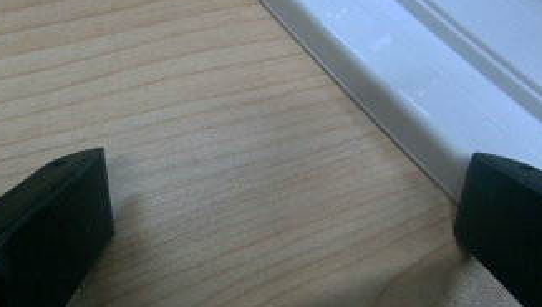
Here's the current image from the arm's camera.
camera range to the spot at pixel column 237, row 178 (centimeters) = 10.4
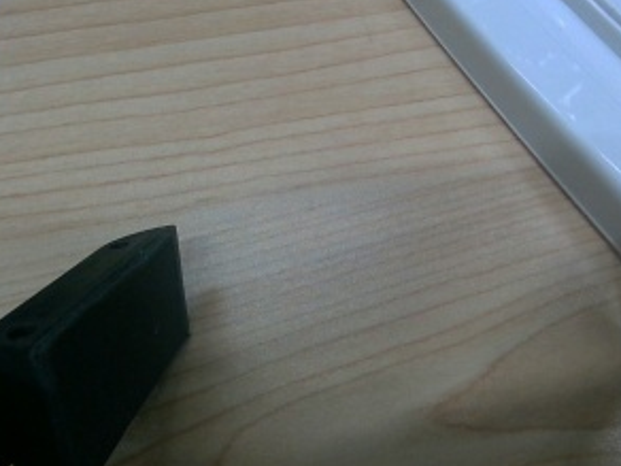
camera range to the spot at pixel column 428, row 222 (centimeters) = 10.6
